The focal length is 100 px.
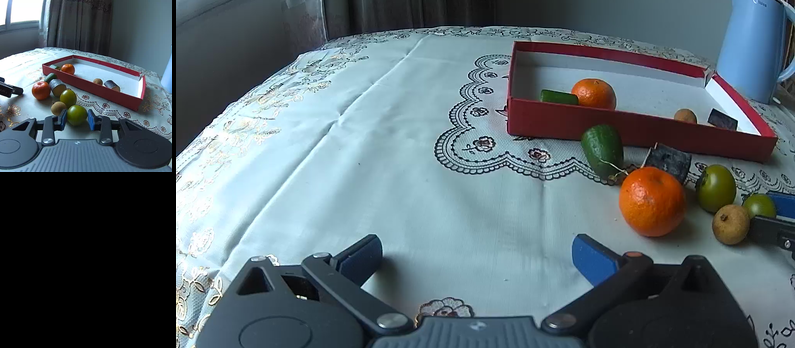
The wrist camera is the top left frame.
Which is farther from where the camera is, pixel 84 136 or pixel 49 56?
pixel 49 56

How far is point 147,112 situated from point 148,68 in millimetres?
975

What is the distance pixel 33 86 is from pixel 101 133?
19.0 cm

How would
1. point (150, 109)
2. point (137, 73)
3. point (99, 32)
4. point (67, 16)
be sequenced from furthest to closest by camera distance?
point (99, 32), point (67, 16), point (137, 73), point (150, 109)

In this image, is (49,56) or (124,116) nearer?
(124,116)

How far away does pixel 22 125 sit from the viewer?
0.226 ft

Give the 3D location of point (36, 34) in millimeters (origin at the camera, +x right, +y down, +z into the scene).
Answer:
(-516, -551, 851)

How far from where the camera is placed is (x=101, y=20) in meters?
1.070

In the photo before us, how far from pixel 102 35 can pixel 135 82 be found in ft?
3.626

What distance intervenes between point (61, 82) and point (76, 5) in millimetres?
999

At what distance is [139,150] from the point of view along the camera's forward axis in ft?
0.141

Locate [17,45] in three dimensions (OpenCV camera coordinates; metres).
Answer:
(-0.693, -0.426, 0.786)

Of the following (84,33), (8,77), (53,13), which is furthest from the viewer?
(84,33)

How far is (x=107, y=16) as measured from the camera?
1.094 metres

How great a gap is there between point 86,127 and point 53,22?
0.935 m

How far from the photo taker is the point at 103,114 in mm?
192

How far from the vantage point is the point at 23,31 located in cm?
75.7

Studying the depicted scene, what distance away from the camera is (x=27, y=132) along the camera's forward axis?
5.7cm

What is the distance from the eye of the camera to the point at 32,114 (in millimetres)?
162

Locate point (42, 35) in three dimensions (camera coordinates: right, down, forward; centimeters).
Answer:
(-41.9, -50.2, 81.9)

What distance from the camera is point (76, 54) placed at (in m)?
0.595

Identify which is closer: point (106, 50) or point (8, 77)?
point (8, 77)

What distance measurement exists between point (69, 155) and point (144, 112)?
22.9 centimetres
